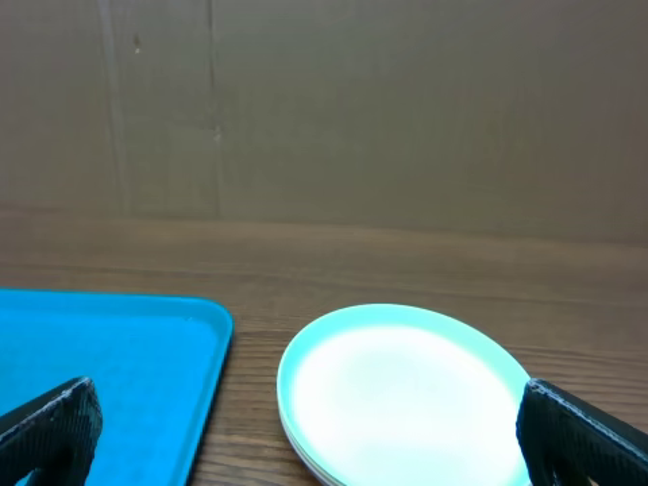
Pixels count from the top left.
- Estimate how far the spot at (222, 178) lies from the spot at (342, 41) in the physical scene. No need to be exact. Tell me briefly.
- Approximately 24 centimeters.
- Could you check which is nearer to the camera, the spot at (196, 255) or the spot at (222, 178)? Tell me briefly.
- Closer: the spot at (196, 255)
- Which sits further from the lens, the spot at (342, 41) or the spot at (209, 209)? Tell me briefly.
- The spot at (209, 209), I'd say.
